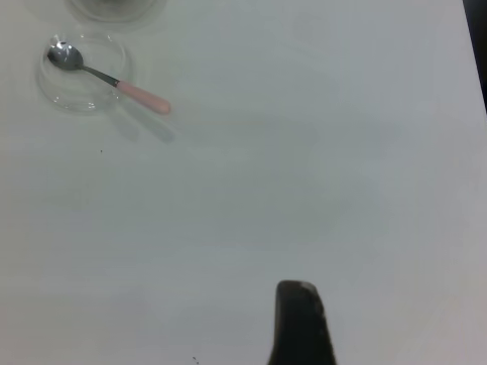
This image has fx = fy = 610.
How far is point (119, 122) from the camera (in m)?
0.525
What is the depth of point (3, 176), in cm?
49.7
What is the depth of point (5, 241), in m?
0.472
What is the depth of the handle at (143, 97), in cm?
55.7
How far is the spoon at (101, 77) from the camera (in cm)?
56.8
